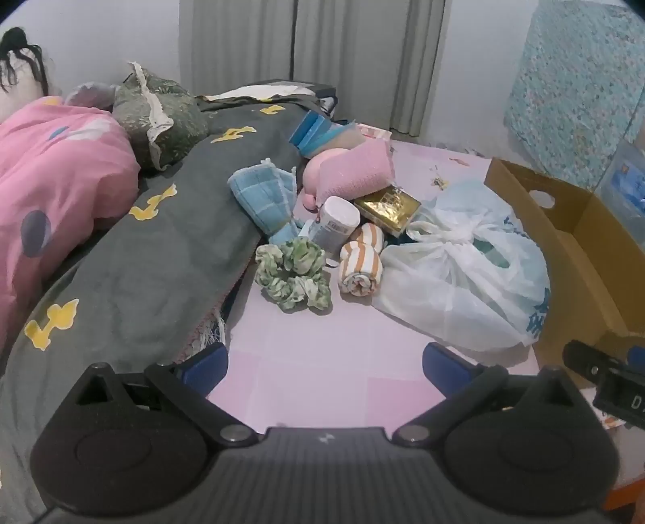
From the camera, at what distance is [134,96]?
55.8 cm

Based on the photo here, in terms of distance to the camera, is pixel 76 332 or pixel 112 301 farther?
pixel 112 301

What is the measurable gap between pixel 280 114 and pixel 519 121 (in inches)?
70.25

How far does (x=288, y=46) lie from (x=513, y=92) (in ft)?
5.842

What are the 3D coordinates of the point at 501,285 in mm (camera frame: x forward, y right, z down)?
(261, 170, 10)

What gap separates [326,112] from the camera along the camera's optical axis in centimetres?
66.3

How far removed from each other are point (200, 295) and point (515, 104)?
2.218m

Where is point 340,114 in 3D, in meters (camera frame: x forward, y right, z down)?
(2.301, 0.118, -1.354)

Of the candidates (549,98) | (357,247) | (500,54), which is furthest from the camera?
(500,54)

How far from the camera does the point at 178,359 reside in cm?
23.2

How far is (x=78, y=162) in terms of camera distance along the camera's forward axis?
0.264m

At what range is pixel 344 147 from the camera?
463mm

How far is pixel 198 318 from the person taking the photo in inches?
10.00

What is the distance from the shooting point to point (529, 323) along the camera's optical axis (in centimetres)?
25.3

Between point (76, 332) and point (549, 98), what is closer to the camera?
point (76, 332)

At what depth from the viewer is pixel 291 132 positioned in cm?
53.0

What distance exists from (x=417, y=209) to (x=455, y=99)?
6.718ft

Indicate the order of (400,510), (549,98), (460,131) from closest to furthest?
(400,510) → (549,98) → (460,131)

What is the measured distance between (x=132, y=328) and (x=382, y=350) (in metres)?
0.239

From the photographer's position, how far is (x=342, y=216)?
34.5 centimetres

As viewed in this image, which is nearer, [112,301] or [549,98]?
[112,301]

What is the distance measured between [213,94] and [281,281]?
9.161 ft

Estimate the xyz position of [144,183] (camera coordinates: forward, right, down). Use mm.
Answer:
(434, -312, -157)
